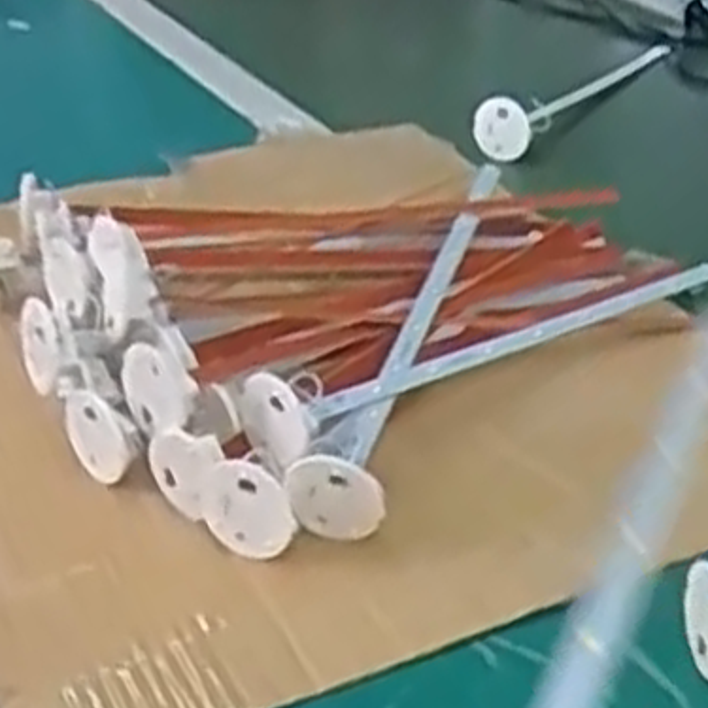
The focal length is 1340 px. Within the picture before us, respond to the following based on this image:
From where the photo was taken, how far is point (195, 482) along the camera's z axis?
0.514 metres

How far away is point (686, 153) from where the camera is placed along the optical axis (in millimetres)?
1066

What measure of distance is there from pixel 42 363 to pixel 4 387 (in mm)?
67

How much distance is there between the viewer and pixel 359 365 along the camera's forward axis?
583mm

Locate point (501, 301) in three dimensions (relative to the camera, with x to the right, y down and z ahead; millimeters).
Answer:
(73, -26, 665)

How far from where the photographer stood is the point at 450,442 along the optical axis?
57.2cm

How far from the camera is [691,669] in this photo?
43.8 cm

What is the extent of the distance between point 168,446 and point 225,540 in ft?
0.141

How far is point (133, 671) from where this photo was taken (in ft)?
1.468

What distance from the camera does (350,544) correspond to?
515 millimetres

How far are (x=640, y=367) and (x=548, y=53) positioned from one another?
0.709 meters

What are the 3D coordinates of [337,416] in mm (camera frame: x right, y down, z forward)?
(-7, 25, 539)

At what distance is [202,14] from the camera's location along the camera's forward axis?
1378 millimetres

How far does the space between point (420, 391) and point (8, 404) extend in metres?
0.186

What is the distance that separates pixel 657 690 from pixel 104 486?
238 millimetres

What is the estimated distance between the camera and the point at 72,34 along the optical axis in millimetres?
1324

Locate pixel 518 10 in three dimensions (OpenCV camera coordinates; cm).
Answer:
(16.1, -33.2, 132.4)
